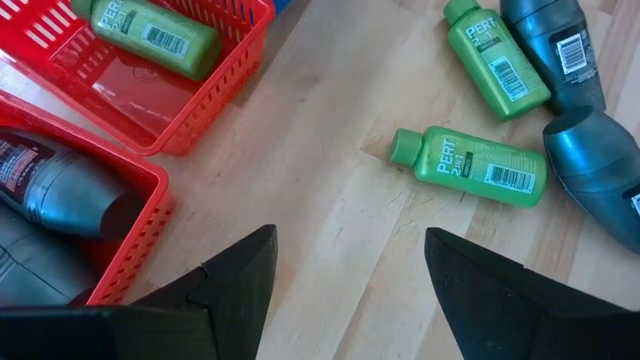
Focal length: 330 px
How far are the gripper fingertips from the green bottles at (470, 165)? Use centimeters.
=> 13.3
